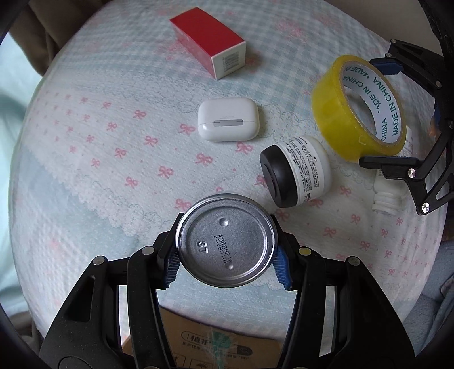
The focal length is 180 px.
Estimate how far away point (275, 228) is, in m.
0.083
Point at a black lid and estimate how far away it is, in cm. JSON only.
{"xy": [276, 169], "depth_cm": 11.9}
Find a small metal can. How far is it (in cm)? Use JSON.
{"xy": [226, 238], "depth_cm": 8.2}
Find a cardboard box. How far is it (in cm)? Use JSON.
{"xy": [213, 44], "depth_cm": 13.2}
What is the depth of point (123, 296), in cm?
14.3
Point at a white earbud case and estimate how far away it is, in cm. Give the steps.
Pixel: (229, 118)
Opposite edges: (198, 120), (258, 118)
Size in the image = sqrt((258 - 198)**2 + (120 - 118)**2) = 60 px
Actual size ~ 5.4 cm
Depth = focal length * actual size / size in the image = 180 * 5.4 / 60 = 16.2 cm
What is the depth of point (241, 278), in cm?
8.0
